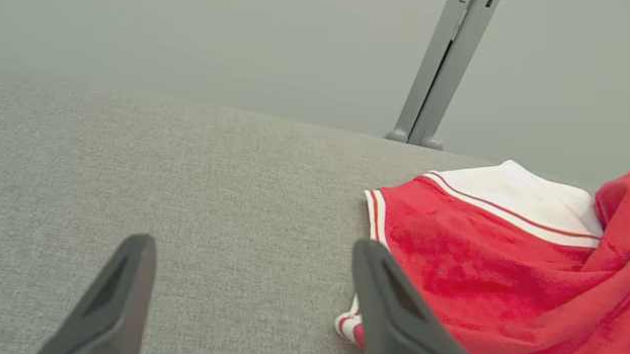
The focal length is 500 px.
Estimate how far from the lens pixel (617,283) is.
32.1 cm
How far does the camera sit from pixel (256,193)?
37.4 cm
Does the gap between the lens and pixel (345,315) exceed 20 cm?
yes
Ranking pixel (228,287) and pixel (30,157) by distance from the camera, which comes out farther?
pixel (30,157)
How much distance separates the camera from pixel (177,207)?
33.3 cm
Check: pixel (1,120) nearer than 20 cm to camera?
no
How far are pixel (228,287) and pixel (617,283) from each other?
23.6 cm
